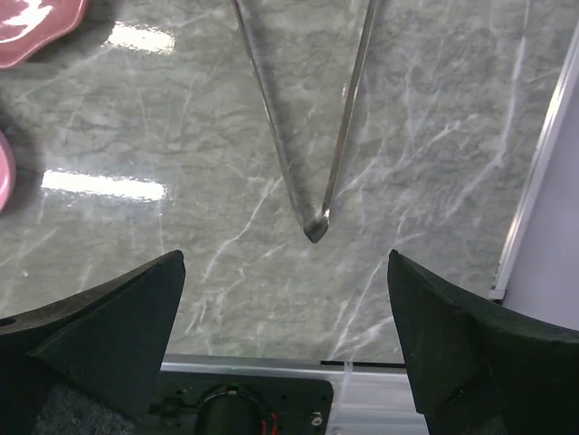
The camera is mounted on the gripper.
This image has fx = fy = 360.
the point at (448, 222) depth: 12.7 inches
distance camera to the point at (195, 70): 10.3 inches
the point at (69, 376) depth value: 3.0 inches
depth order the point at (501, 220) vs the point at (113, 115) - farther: the point at (501, 220)
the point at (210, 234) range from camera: 11.9 inches
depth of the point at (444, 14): 10.6 inches
